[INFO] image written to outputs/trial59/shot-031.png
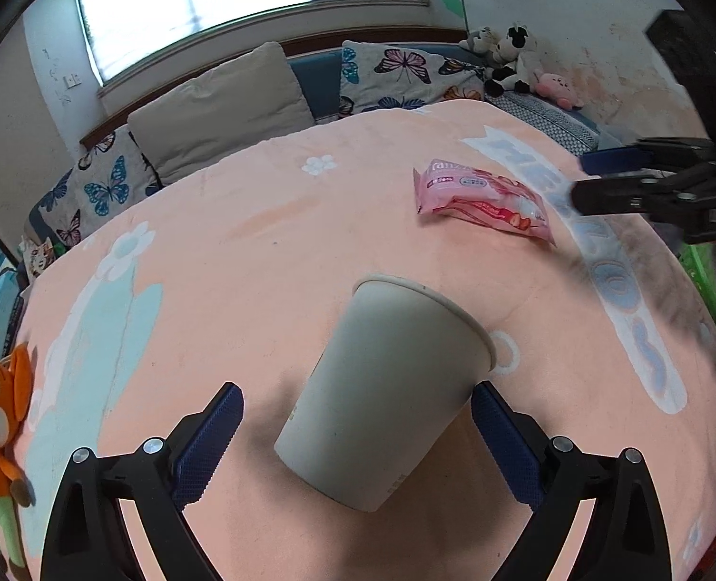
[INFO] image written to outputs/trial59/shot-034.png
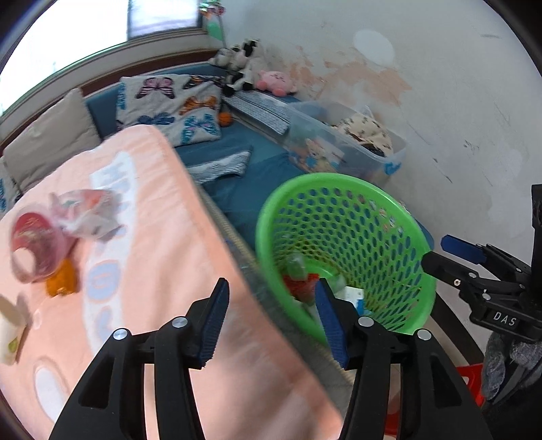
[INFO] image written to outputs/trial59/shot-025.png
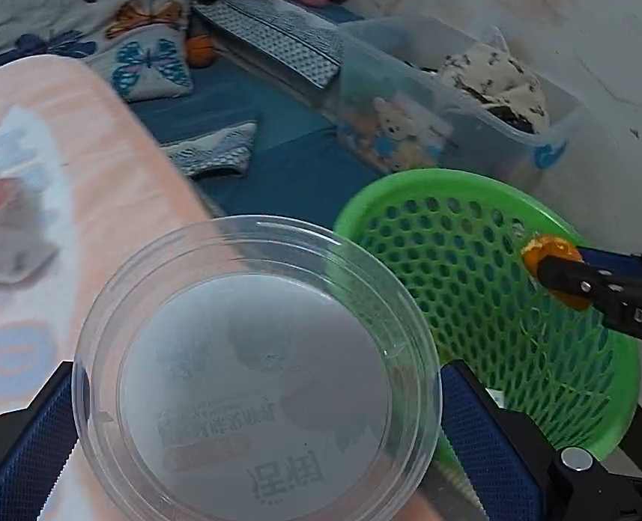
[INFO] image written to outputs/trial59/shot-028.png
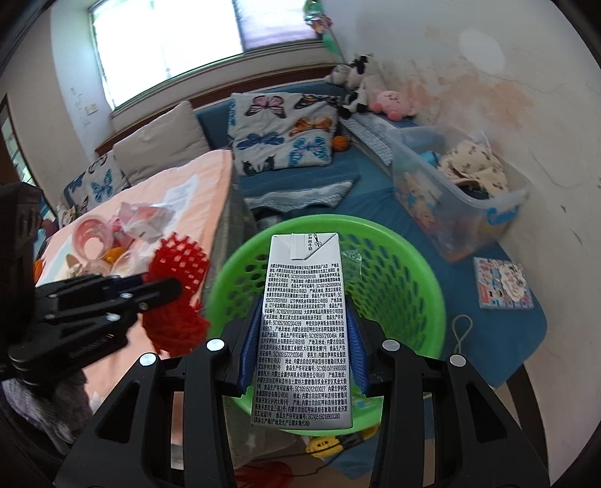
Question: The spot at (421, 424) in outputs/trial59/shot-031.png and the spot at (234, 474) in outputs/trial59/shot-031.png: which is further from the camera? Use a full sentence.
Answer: Between the spot at (421, 424) in outputs/trial59/shot-031.png and the spot at (234, 474) in outputs/trial59/shot-031.png, the greater distance from the camera belongs to the spot at (234, 474) in outputs/trial59/shot-031.png.

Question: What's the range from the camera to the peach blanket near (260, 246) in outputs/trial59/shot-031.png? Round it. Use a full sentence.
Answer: By my estimate, the peach blanket near (260, 246) in outputs/trial59/shot-031.png is 23 centimeters from the camera.

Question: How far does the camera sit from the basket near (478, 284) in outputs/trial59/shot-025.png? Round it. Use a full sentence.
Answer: The basket near (478, 284) in outputs/trial59/shot-025.png sits 46 centimeters from the camera.

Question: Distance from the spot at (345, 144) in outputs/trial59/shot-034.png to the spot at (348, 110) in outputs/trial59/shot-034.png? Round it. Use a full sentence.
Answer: The segment joining the spot at (348, 110) in outputs/trial59/shot-034.png and the spot at (345, 144) in outputs/trial59/shot-034.png has a length of 34 centimeters.

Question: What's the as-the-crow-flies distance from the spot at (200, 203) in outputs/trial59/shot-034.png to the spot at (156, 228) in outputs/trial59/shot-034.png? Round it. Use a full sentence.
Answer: The vector from the spot at (200, 203) in outputs/trial59/shot-034.png to the spot at (156, 228) in outputs/trial59/shot-034.png has a length of 7 centimeters.

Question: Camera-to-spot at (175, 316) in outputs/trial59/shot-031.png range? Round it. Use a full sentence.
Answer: Seen from the camera, the spot at (175, 316) in outputs/trial59/shot-031.png lies at a depth of 20 centimeters.

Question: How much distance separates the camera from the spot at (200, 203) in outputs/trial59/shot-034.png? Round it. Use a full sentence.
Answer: The spot at (200, 203) in outputs/trial59/shot-034.png has a depth from the camera of 26 centimeters.

